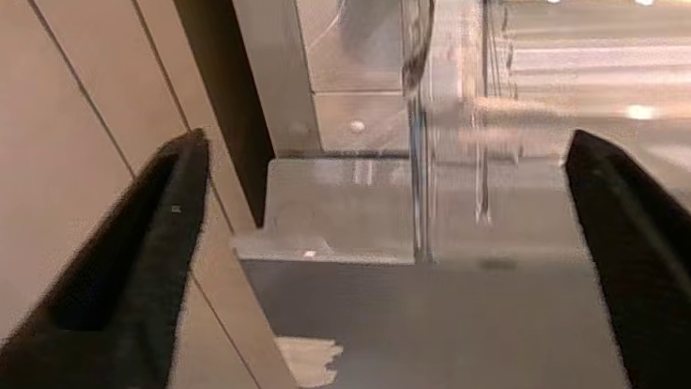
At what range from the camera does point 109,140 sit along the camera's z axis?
15.04 inches

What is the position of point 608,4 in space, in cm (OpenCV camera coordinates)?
(11.6, -8.4, 26.5)

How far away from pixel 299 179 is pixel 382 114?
5.5 centimetres

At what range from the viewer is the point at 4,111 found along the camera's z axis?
0.37 metres

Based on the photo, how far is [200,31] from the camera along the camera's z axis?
0.32 m

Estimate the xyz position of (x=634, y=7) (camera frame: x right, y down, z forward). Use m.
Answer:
(0.128, -0.083, 0.265)

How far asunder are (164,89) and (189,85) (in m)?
0.01

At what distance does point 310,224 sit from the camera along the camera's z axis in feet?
1.00

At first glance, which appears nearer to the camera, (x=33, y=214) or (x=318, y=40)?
(x=318, y=40)

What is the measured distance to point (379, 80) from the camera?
302 mm

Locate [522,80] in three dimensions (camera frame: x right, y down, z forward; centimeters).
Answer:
(8.6, -5.6, 29.4)

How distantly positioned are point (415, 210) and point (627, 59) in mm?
123

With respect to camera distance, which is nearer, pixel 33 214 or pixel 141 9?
pixel 141 9

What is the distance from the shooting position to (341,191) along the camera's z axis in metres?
0.31

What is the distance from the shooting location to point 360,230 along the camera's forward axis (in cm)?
30.1

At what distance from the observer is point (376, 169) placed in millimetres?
319

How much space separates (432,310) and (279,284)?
0.279 ft

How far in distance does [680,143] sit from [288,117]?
0.20 meters

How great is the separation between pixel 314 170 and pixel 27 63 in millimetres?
171

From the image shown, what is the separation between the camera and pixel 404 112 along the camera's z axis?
31.2 centimetres

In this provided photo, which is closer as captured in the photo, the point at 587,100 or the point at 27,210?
the point at 587,100
